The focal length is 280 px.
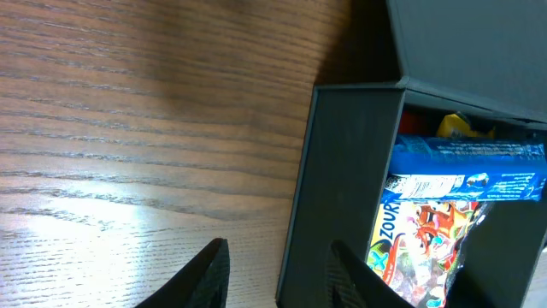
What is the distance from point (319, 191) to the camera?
0.193 m

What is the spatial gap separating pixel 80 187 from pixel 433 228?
23.9 centimetres

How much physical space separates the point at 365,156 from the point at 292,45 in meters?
0.093

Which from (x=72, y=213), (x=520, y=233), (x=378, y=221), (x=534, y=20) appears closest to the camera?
(x=72, y=213)

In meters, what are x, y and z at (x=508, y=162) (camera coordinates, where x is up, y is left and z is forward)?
(-0.005, -0.152, 0.181)

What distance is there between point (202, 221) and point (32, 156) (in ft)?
0.337

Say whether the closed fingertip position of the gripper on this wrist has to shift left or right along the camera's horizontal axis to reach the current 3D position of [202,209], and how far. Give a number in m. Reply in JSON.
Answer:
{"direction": "left", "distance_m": 0.050}

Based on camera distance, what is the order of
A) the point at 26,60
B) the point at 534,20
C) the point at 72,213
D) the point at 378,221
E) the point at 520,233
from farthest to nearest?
the point at 520,233 → the point at 534,20 → the point at 378,221 → the point at 72,213 → the point at 26,60

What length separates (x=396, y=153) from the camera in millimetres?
155

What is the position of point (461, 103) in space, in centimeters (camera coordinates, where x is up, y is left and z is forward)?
(2.9, -10.7, 15.9)

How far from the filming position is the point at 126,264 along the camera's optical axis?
181 millimetres

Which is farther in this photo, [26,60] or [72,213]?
[72,213]

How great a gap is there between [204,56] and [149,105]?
0.146 feet

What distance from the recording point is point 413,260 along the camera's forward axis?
205 mm

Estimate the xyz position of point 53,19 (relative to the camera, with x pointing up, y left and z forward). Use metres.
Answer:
(0.069, 0.114, 0.140)

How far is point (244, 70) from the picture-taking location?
0.183 meters

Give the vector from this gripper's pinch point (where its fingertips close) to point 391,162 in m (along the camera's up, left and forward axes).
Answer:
(0.029, -0.065, 0.059)

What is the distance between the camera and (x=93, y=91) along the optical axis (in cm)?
15.3

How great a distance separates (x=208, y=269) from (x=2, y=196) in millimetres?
150

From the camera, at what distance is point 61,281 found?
16.8 cm

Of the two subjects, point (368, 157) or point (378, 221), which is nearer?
point (368, 157)

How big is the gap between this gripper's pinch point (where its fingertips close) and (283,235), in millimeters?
132

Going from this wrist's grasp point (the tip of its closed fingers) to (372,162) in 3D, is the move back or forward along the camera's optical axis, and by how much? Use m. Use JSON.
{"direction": "forward", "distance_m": 0.054}

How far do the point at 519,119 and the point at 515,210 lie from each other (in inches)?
4.06

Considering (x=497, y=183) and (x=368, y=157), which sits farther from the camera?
(x=497, y=183)

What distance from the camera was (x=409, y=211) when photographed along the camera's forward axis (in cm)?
19.8

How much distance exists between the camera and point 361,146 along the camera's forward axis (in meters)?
0.157
